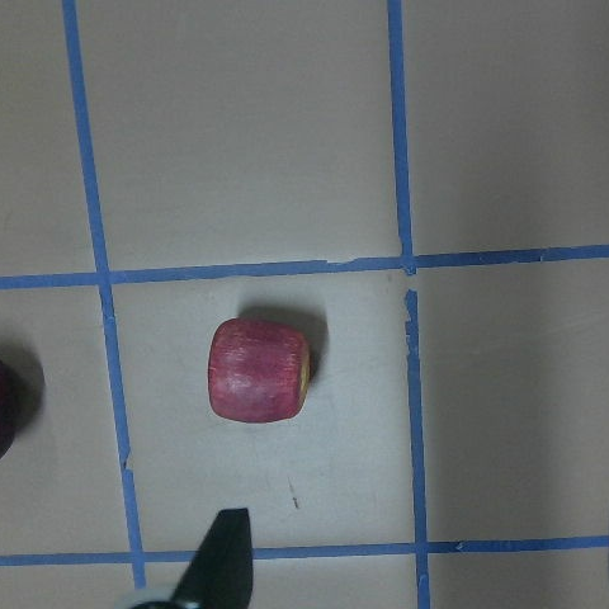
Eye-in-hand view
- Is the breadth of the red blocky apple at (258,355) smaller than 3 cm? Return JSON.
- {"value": false}
